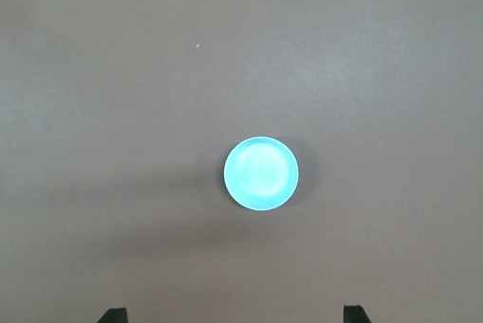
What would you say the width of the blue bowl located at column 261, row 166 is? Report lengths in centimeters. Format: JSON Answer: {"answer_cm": 12.2}
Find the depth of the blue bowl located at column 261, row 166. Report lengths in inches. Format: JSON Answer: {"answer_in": 24.6}
